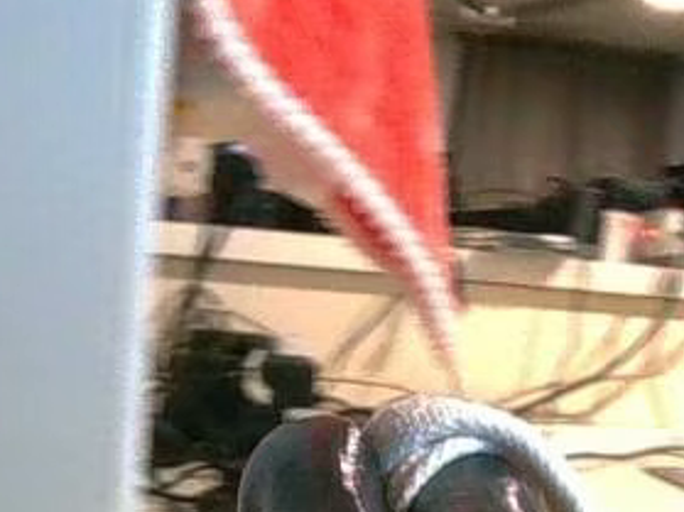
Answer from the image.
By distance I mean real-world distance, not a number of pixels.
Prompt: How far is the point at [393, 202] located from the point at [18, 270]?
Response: 18.4 cm

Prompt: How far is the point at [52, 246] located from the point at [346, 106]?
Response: 16.8 cm

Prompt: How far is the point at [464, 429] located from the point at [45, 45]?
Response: 24.1 cm

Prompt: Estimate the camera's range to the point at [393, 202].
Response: 43.9 cm

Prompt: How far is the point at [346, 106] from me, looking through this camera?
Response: 43.4 cm

